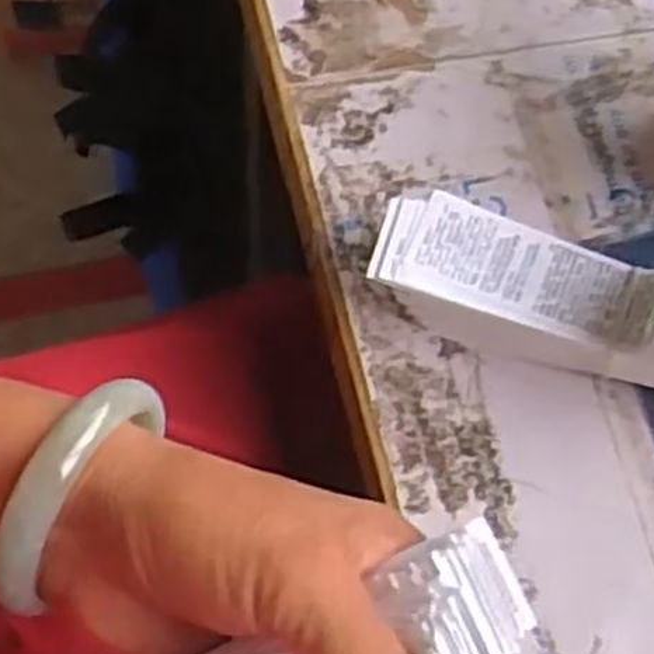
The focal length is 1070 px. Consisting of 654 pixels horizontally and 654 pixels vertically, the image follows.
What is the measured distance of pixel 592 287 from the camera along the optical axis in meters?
0.34

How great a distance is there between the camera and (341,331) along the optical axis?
361 mm

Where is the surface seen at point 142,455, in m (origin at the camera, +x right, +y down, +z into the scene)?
(-0.047, 0.033, 0.271)

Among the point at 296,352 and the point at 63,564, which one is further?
the point at 296,352

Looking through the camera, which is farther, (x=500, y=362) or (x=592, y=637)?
(x=500, y=362)

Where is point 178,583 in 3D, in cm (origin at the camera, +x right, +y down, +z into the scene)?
(-3.5, 6.1, 25.0)

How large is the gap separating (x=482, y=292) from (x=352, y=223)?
0.191 ft

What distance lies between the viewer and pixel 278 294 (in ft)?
1.47

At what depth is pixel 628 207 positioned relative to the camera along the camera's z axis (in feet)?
1.26

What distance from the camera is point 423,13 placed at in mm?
412

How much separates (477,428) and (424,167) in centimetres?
9.9

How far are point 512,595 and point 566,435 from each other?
0.285 ft

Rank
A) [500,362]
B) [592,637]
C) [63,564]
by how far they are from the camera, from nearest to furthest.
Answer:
1. [63,564]
2. [592,637]
3. [500,362]

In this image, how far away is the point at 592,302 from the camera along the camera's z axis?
1.111 ft

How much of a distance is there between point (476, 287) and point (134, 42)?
65.2 cm

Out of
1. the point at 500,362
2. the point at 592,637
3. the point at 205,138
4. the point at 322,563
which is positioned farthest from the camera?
the point at 205,138

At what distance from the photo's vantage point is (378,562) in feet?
0.88

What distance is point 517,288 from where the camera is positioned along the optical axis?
0.34 m

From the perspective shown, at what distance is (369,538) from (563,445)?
100 millimetres

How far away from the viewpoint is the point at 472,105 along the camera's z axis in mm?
397

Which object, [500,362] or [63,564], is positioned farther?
[500,362]

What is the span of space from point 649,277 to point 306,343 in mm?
149

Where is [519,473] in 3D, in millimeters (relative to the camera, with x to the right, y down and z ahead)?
(62, 47, 341)
